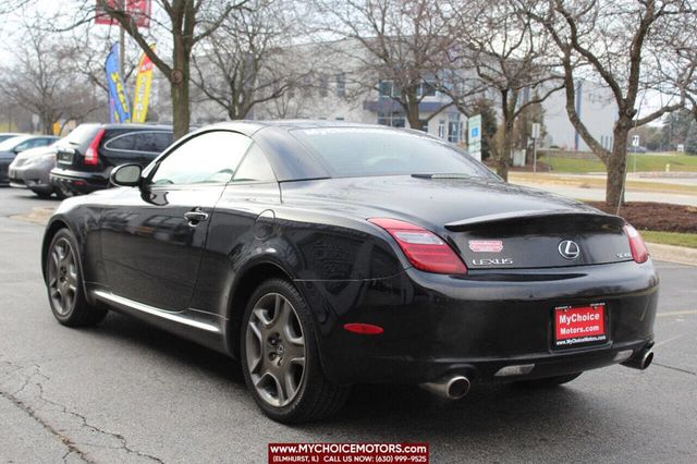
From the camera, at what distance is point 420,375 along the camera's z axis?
3504mm

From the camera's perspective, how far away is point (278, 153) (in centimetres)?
450

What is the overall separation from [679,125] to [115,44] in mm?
52773

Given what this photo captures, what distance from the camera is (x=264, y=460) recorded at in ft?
11.7

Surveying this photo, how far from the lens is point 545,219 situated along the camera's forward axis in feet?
12.2

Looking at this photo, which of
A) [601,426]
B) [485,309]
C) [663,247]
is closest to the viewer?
[485,309]

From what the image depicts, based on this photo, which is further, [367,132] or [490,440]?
[367,132]

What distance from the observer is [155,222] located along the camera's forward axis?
16.6 ft

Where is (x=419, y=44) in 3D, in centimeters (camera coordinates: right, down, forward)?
(189, -498, 2183)

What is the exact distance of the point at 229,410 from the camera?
426cm

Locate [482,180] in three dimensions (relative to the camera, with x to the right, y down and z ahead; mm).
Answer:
(761, -293, 4656)

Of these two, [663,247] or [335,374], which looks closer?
[335,374]

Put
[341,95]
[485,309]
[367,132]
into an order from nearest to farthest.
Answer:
[485,309] < [367,132] < [341,95]

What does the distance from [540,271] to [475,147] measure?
1400cm

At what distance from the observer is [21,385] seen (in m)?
4.65

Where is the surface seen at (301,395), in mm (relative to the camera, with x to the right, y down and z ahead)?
(-222, 768, 3855)

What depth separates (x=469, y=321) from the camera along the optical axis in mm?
3459

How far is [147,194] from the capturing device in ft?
17.6

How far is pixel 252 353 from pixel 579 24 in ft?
47.0

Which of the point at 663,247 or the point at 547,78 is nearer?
the point at 663,247

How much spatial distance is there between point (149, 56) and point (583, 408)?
46.4 feet

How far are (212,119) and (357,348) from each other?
5659 cm

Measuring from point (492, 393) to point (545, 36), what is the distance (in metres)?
14.2
